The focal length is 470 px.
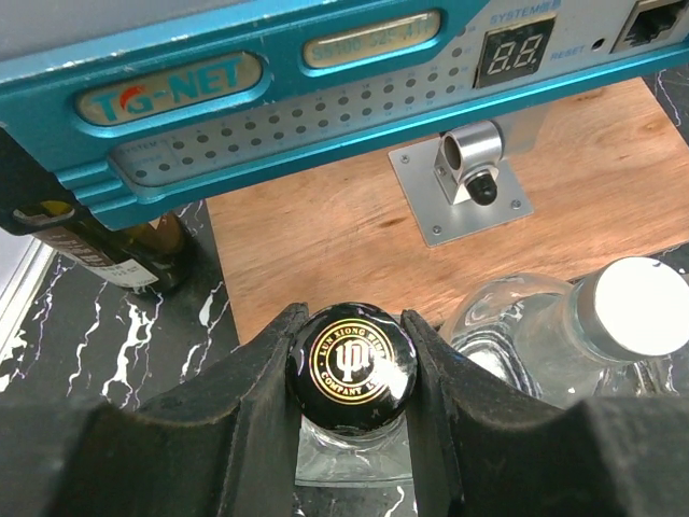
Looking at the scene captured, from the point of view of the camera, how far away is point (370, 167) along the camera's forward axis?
424mm

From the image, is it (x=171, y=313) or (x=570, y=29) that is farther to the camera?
(x=171, y=313)

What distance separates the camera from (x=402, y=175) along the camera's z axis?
41.8cm

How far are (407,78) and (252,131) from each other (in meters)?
0.034

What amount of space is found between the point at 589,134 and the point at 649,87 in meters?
0.104

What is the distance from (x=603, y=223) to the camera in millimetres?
396

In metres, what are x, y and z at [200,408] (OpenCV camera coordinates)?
(-0.022, 0.023, 0.072)

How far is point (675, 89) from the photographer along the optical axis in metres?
0.459

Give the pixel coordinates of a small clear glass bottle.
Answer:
[352,368]

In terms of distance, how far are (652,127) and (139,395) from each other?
0.515 meters

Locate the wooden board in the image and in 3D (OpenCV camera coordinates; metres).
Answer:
(570, 205), at (0.200, -0.047, 0.404)

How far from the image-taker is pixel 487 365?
221mm

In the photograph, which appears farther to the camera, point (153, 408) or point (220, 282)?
point (220, 282)

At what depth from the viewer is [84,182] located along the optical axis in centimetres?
9.0

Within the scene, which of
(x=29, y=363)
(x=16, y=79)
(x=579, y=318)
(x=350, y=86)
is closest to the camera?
(x=16, y=79)

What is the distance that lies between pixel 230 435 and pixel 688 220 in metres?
0.461

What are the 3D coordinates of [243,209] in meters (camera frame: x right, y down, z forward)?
(-0.088, -0.043, 0.414)

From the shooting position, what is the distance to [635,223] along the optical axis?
0.395m

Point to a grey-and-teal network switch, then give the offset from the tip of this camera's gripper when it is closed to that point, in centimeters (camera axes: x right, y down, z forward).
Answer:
(236,75), offset (-2.2, -5.0, -6.9)

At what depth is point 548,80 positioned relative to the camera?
111mm
